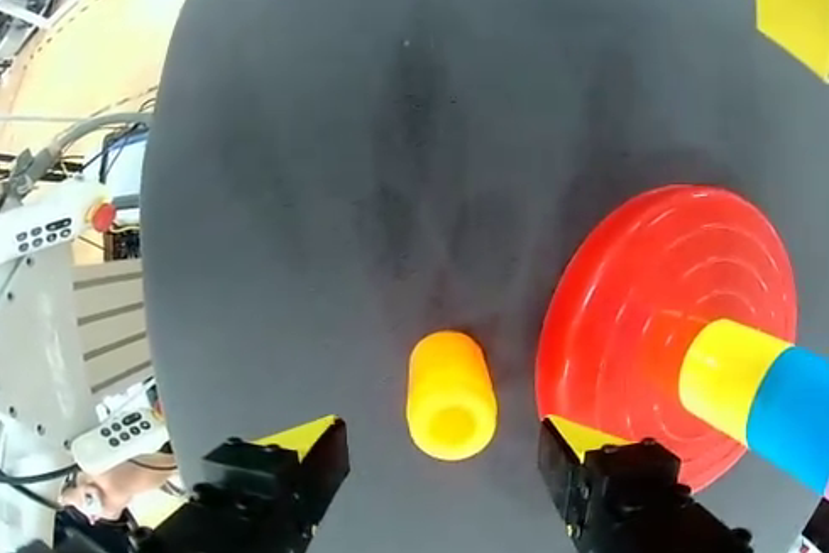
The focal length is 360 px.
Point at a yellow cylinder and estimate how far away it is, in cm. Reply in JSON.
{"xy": [449, 399], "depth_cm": 9.7}
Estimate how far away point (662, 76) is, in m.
0.133
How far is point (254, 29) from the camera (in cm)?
12.4
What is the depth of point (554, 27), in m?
0.130
